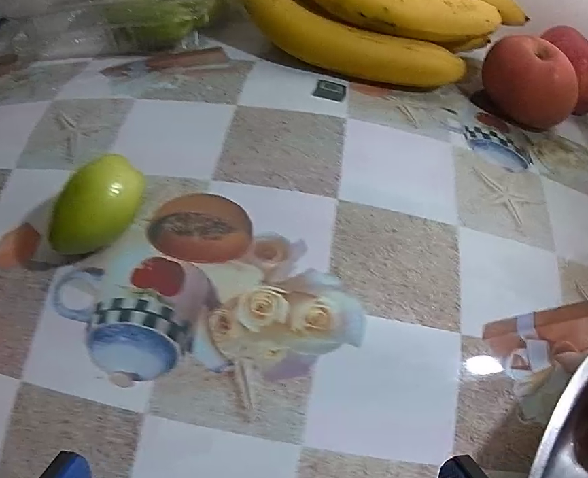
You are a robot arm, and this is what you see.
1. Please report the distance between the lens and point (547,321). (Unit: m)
about 0.191 meters
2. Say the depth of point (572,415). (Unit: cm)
about 15.2 centimeters
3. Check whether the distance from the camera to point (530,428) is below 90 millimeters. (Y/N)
N
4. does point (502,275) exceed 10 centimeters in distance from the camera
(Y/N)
Y
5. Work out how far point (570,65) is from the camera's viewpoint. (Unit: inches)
about 9.5 inches
